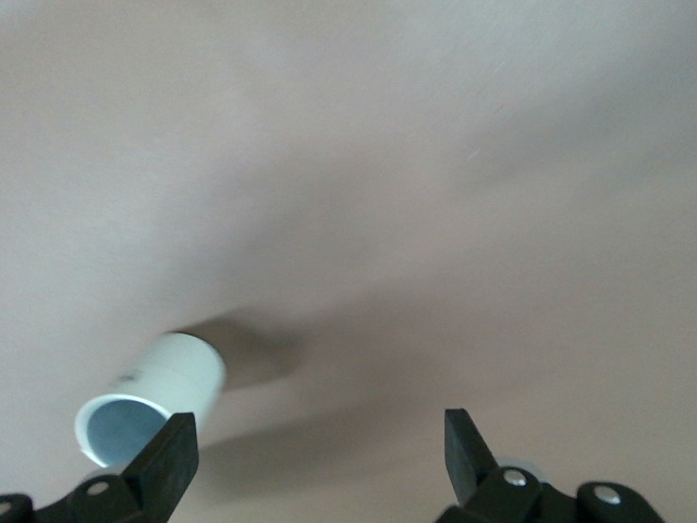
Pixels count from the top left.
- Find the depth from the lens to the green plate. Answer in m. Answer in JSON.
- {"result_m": null}
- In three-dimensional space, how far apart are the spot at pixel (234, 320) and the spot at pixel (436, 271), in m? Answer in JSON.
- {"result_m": 0.186}
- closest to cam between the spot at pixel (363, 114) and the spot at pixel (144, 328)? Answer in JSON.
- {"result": "spot at pixel (363, 114)"}
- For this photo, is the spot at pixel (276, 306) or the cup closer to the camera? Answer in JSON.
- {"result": "cup"}
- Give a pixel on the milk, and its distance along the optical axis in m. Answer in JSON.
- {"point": null, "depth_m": null}
